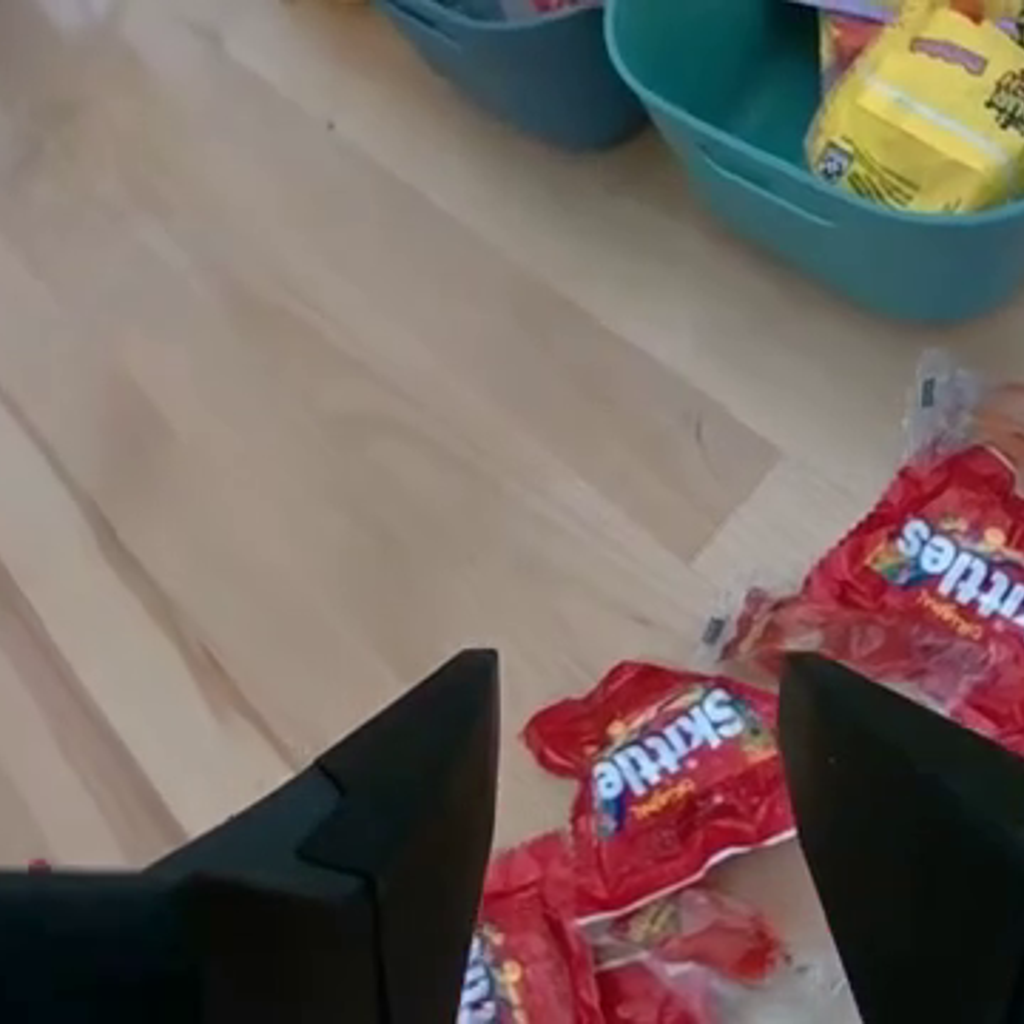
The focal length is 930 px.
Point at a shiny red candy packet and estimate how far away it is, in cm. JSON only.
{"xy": [661, 740], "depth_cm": 26.9}
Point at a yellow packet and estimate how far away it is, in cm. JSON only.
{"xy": [945, 126], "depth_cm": 27.7}
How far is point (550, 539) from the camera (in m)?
0.317
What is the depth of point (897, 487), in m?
0.281
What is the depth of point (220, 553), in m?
0.357
